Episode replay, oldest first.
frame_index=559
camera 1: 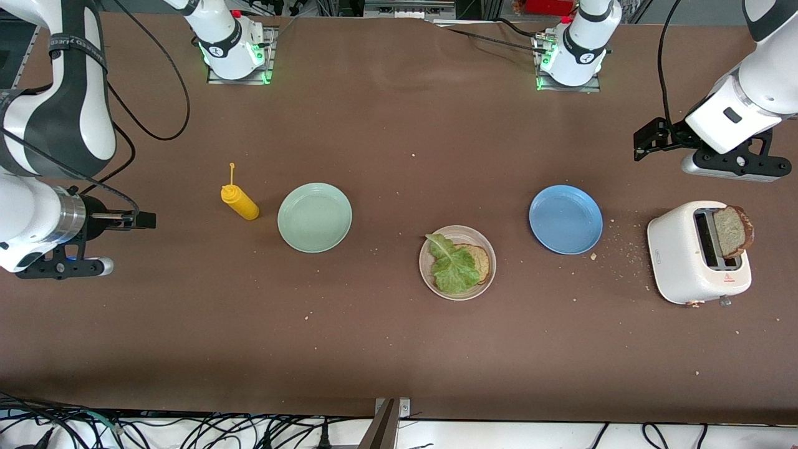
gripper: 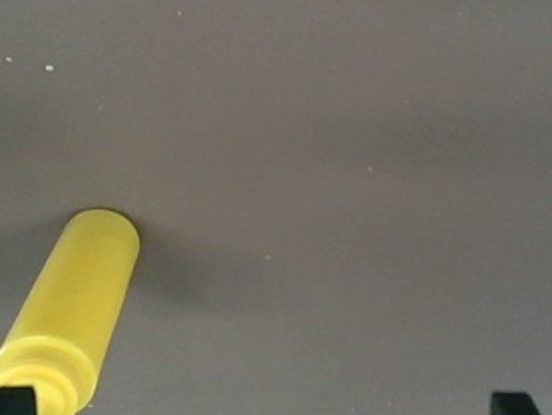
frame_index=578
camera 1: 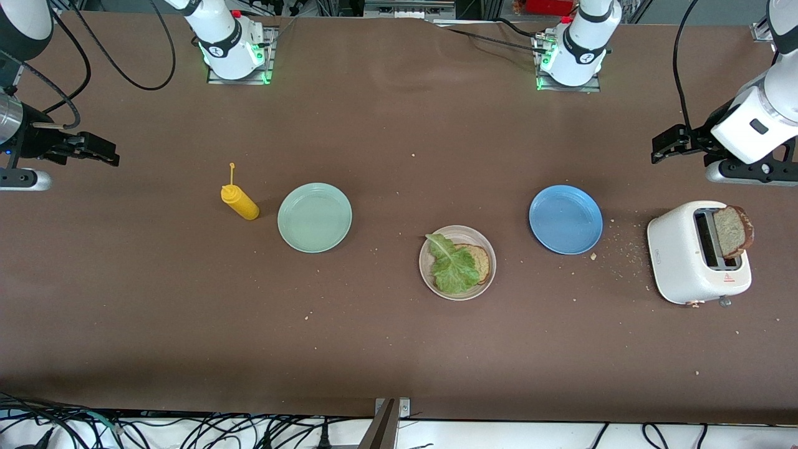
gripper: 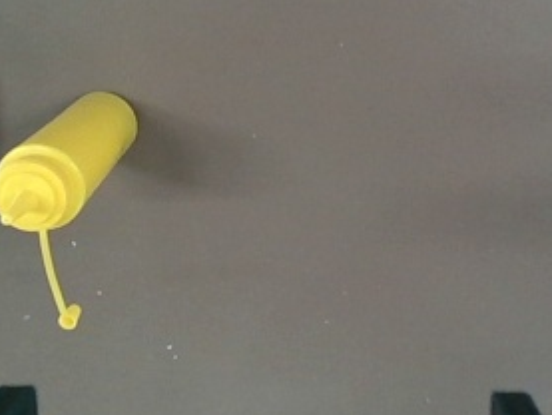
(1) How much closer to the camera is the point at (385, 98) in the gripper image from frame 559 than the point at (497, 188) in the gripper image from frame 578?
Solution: 0.09 meters
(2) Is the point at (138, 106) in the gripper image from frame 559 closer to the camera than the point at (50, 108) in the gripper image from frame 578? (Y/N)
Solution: Y
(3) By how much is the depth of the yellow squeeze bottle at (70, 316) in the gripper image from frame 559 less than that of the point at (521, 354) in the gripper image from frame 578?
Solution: 0.21 meters
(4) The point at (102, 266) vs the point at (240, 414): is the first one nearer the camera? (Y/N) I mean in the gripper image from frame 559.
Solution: Y
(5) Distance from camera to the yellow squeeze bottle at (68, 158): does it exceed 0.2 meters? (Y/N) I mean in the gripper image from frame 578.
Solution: Y
